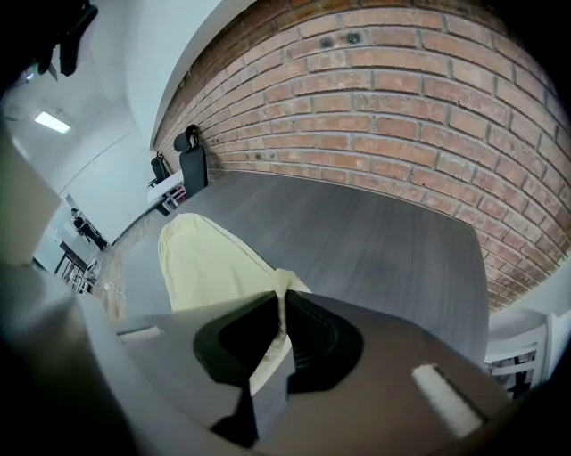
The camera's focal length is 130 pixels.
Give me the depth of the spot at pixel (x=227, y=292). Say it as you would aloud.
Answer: twenty-five centimetres
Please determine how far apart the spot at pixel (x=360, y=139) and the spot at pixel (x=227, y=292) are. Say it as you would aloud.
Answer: fifty-one centimetres
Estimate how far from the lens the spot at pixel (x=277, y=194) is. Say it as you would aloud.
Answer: forty-eight centimetres
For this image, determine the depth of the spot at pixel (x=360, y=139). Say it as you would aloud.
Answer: thirty-one centimetres
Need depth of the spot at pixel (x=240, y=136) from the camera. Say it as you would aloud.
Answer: fifty-eight centimetres
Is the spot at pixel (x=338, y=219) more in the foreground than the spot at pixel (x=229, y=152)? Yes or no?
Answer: yes
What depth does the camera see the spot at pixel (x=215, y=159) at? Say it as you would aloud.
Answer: eighty-eight centimetres
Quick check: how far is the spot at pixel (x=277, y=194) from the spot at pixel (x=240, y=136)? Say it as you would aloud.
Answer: thirty-nine centimetres
